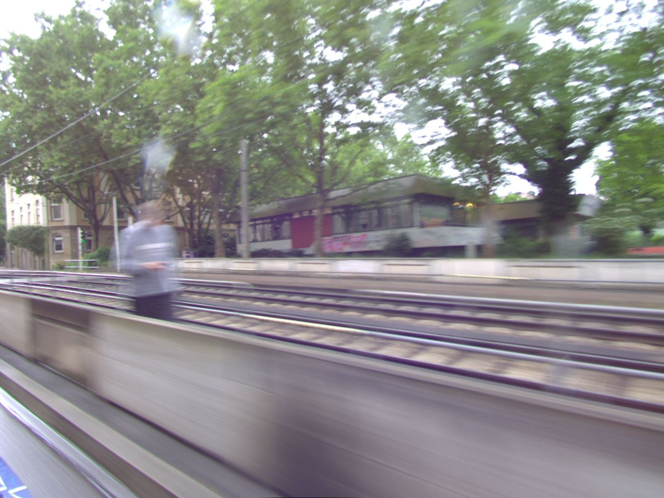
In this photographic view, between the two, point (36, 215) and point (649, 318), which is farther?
point (36, 215)

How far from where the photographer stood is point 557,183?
87.1 ft

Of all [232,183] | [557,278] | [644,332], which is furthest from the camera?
[232,183]

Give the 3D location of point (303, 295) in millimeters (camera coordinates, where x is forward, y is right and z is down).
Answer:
(12872, -878, 1400)

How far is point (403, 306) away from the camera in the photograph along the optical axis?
10410 millimetres

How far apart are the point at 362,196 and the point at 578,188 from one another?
13612 mm

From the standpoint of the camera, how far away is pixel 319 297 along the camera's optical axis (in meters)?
12.5

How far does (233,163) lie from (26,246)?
38.6 metres

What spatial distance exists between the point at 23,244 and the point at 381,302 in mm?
58814

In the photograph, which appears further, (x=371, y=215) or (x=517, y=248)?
(x=371, y=215)

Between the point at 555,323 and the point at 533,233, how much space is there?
36.6 metres

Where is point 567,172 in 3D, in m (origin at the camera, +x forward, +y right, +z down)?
(26.09, 14.42, -4.57)

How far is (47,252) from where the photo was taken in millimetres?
47519

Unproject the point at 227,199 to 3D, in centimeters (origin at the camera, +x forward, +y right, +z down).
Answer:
(3626, -926, -424)

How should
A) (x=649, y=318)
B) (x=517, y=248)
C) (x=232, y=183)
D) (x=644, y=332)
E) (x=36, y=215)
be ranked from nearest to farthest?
1. (x=644, y=332)
2. (x=649, y=318)
3. (x=517, y=248)
4. (x=232, y=183)
5. (x=36, y=215)

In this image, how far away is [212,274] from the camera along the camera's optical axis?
19.7ft

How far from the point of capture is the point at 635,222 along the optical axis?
1450 centimetres

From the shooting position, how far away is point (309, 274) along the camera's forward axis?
16.9 m

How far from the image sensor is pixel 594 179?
4366 centimetres

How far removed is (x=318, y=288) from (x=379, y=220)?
25.1 metres

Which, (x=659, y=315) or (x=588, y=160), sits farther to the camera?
(x=588, y=160)

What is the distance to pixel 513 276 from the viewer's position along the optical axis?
12.1 meters

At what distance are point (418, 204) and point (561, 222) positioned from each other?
881cm
